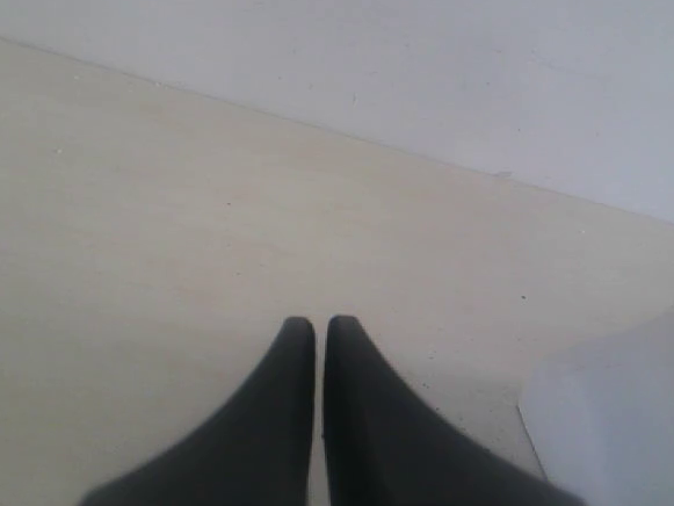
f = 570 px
[request] So how far away from us is the spot at pixel (135, 333) in this picture, in metres?
[reply] 0.346
[request] Let me know the depth of the spot at pixel (530, 462). [metres]
[reply] 0.370
[request] please estimate depth for the spot at pixel (611, 59)
[metres]
[reply] 0.662
[request] Can you tell how far the spot at pixel (15, 394) is from the camera, in metres?
[reply] 0.291
[request] How far off is the spot at pixel (251, 294) from whoever took this picture, in metres?
[reply] 0.408
